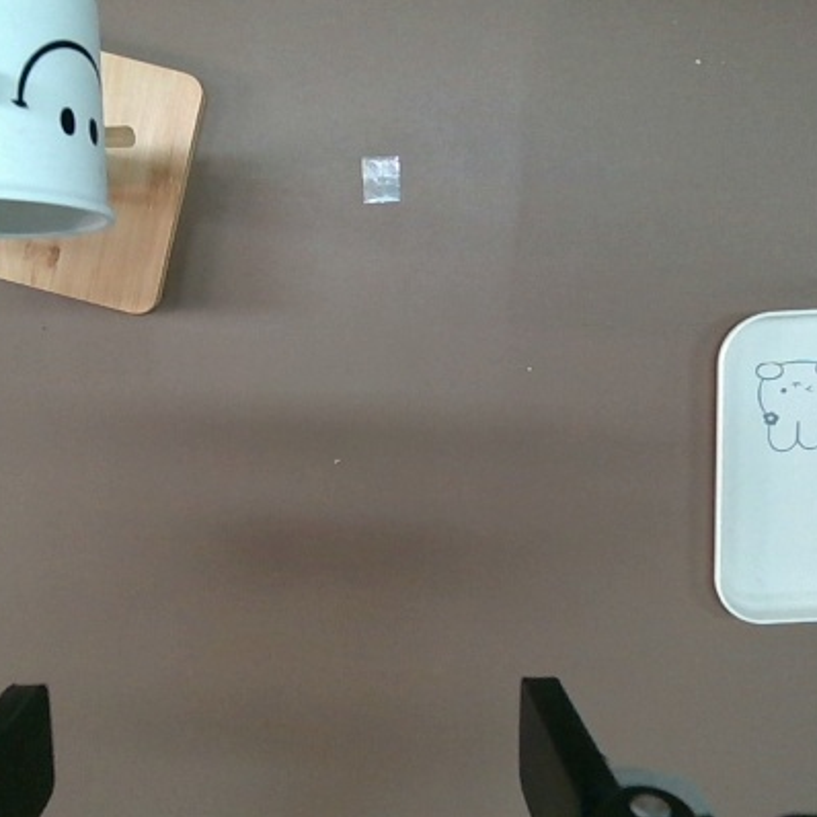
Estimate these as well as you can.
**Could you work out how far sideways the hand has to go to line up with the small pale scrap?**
3.7 centimetres to the right

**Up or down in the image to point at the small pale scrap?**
Up

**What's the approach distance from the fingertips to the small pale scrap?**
38.0 centimetres

